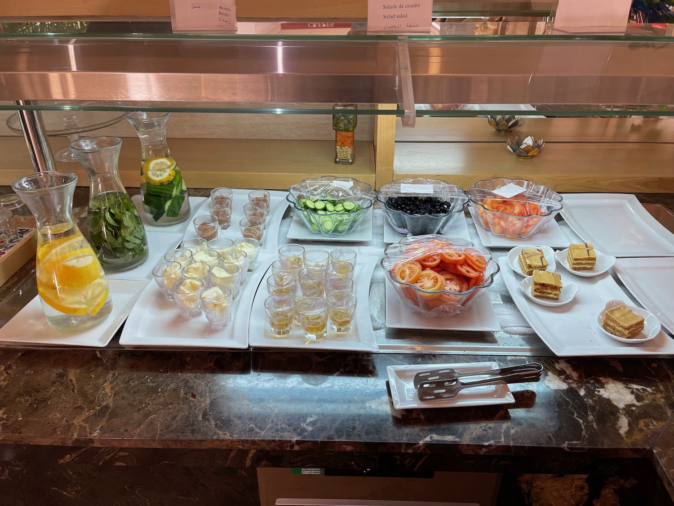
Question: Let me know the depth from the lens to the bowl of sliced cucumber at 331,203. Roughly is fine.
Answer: About 1.5 meters from the camera.

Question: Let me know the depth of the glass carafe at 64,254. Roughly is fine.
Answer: About 1.2 meters from the camera.

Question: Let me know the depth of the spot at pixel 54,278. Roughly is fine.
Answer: About 1.2 meters from the camera.

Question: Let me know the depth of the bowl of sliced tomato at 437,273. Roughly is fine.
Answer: About 1.3 meters from the camera.

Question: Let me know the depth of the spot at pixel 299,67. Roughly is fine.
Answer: About 1.1 meters from the camera.

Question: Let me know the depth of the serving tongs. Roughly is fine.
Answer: About 1.1 meters from the camera.

